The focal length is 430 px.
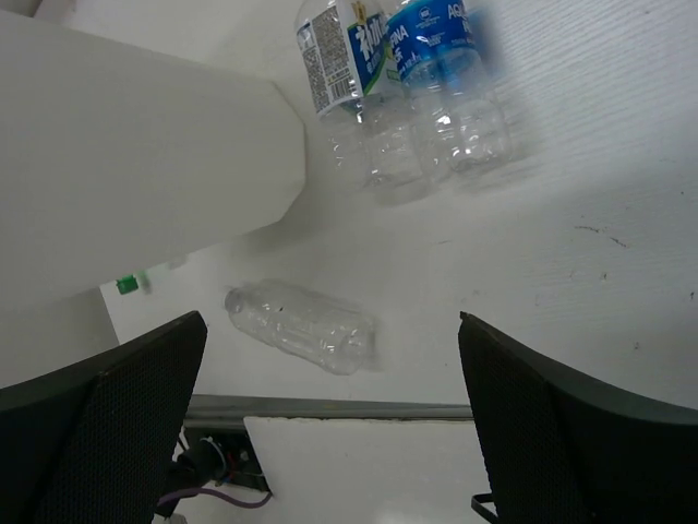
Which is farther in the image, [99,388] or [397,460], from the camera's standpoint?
[397,460]

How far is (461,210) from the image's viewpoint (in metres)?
0.36

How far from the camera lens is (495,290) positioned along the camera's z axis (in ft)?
1.18

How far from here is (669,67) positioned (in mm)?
257

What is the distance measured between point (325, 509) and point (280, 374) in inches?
7.56

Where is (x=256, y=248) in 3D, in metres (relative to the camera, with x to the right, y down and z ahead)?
(-0.115, -0.025, 0.531)

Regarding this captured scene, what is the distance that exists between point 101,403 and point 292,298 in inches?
16.42

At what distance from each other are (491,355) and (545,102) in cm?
25.5

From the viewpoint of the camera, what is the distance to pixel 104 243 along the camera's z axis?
0.955ft

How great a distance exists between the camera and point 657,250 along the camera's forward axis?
0.931 ft

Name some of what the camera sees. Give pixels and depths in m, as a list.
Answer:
- unlabelled bottle (302, 325): 0.491 m
- bin (142, 164): 0.295 m

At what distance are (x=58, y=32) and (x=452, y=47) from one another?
25.3cm

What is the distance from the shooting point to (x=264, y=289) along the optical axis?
527 mm

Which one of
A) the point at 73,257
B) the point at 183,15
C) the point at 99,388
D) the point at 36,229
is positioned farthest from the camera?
the point at 183,15

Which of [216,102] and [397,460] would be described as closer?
[216,102]

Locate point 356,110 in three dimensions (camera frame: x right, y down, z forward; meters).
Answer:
(0.005, -0.127, 0.342)

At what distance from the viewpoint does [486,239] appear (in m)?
0.35

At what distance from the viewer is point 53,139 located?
24.3cm
